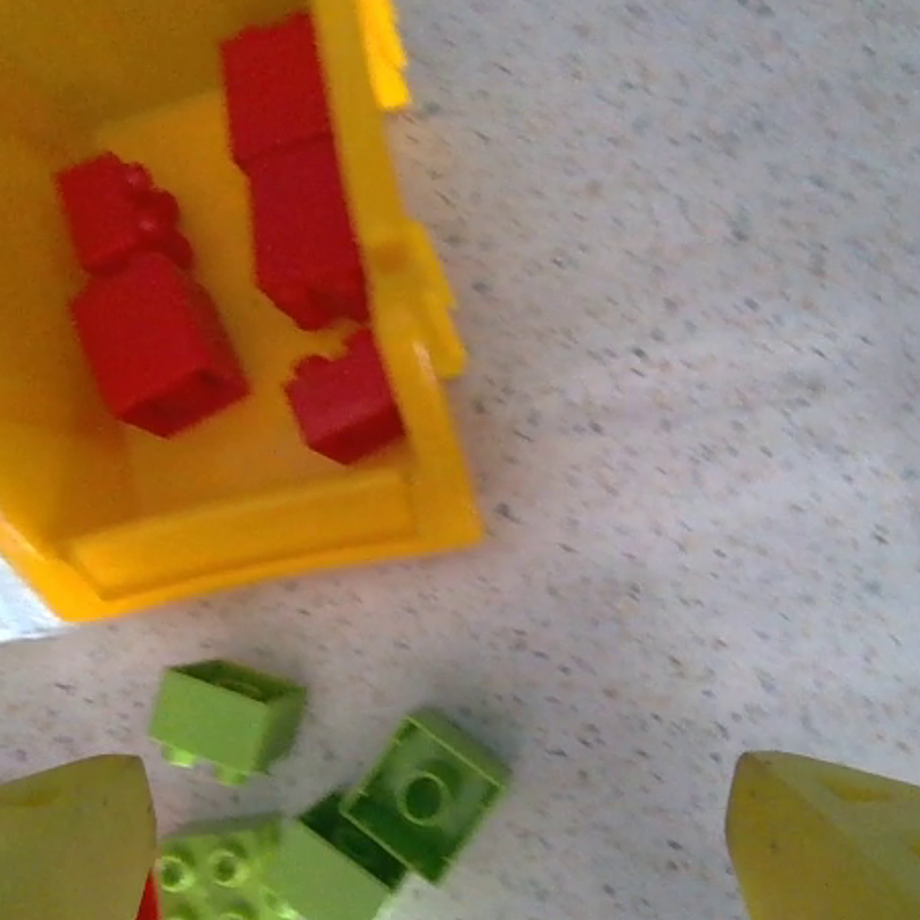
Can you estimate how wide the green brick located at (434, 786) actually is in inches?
1.2
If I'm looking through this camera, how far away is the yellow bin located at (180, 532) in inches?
8.0
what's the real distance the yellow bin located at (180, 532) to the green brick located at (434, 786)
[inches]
3.6
